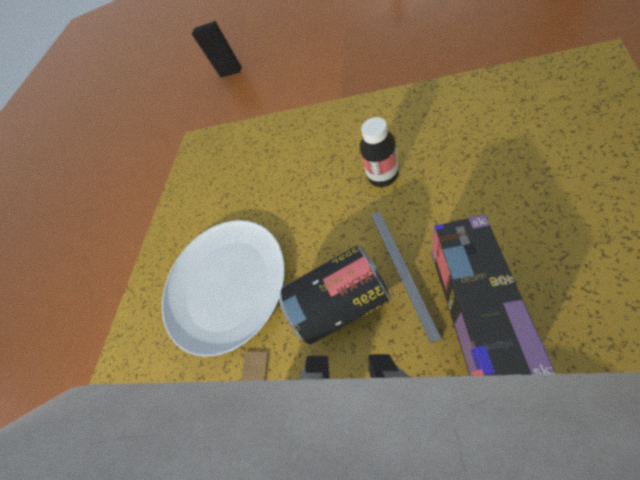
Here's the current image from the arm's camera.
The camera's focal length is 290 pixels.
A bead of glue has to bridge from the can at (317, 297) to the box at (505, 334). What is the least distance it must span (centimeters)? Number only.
5.8
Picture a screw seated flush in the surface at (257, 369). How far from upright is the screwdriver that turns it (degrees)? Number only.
0
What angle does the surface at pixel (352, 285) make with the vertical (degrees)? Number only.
68
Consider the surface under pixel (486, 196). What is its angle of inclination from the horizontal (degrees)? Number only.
0
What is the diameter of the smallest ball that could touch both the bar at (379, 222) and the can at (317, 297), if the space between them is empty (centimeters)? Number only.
2.1
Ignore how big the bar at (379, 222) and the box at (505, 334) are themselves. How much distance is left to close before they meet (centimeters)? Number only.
1.7
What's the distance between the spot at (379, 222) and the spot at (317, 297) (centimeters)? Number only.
14.7
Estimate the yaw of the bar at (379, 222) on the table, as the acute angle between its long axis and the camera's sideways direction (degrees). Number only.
74
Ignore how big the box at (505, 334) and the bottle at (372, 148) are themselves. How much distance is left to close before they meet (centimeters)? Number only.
12.4
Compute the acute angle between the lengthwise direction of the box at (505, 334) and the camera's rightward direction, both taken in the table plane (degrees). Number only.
84
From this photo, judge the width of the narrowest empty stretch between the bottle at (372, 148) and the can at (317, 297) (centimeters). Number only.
11.5
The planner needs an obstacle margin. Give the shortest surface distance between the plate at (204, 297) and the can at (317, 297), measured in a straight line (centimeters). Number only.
2.1
